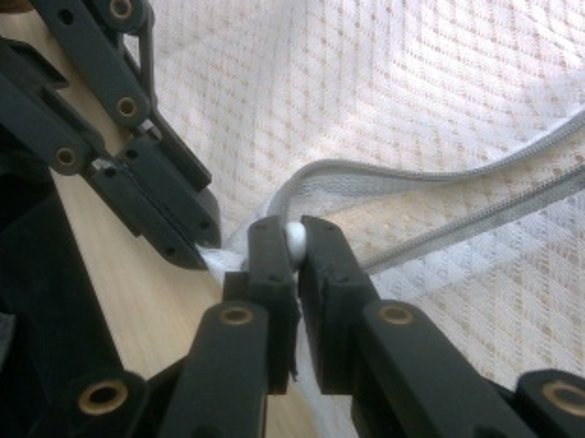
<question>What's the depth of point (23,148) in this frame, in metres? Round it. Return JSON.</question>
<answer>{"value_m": 0.10}</answer>
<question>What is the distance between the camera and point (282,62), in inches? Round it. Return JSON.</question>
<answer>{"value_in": 6}</answer>
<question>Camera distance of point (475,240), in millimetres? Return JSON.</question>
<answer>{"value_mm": 132}</answer>
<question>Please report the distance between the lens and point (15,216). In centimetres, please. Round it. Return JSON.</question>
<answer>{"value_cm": 20}</answer>
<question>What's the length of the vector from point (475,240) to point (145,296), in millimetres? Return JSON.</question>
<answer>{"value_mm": 110}</answer>
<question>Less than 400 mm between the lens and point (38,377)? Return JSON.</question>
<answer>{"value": true}</answer>
